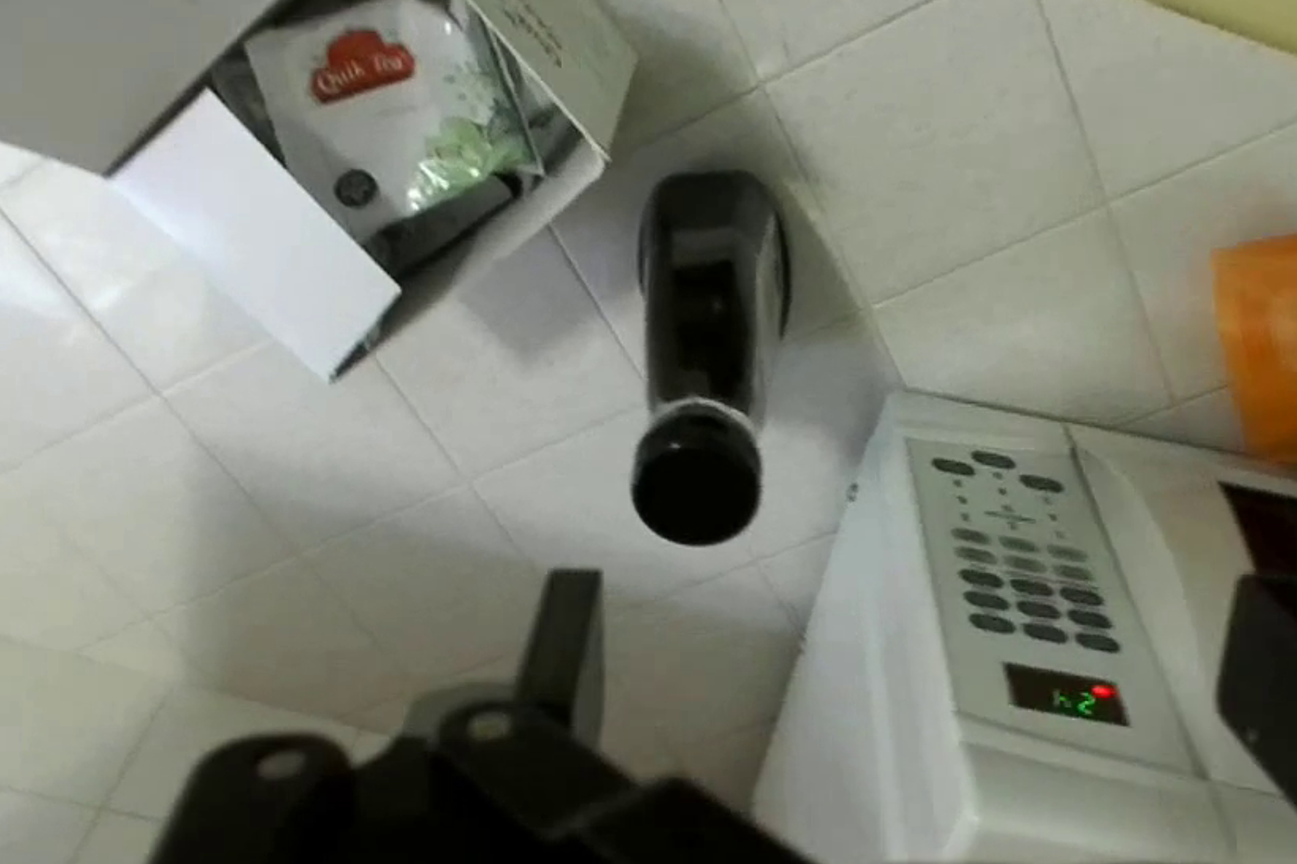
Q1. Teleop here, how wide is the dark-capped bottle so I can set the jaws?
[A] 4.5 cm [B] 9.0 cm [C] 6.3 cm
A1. [A]

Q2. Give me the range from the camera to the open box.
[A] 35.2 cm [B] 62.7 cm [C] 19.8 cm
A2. [A]

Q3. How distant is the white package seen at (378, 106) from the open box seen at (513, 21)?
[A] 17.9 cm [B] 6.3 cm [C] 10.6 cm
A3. [B]

